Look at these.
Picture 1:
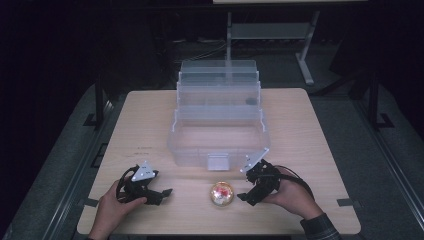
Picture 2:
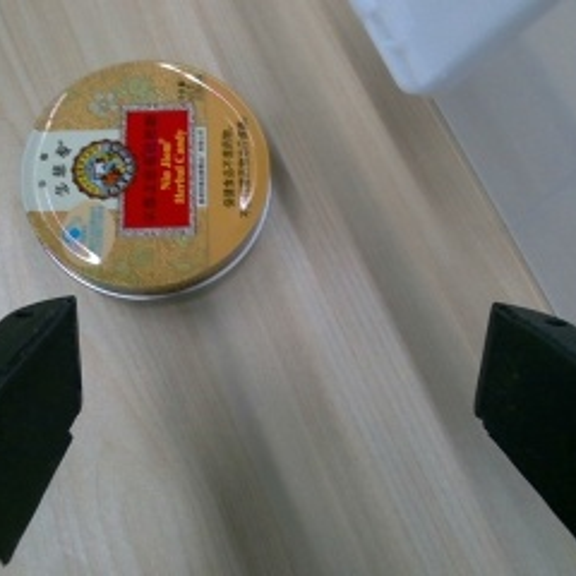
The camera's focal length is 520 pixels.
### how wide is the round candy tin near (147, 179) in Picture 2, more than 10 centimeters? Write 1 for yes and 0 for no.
0

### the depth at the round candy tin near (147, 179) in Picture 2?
14.6 centimeters

